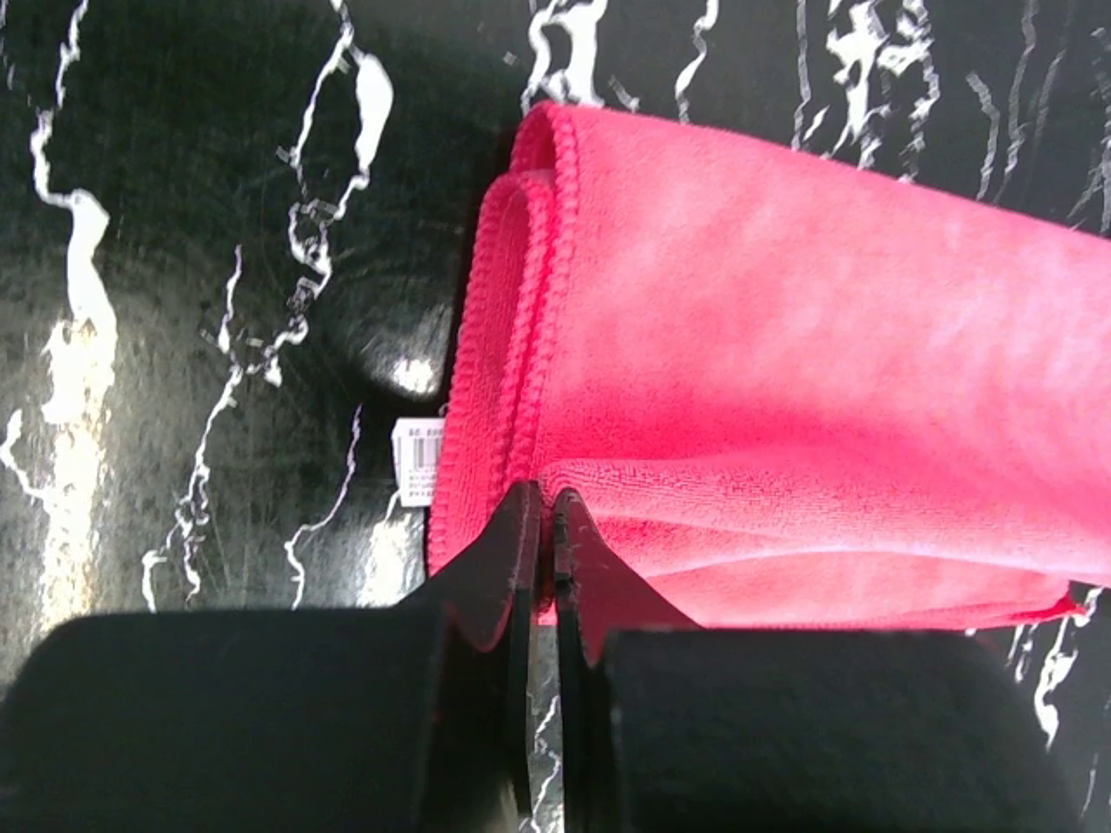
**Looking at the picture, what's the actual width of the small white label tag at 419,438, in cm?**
1.2 centimeters

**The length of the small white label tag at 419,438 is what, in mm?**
25 millimeters

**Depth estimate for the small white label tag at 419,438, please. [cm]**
18.9 centimeters

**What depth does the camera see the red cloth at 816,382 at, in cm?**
21.7 centimeters

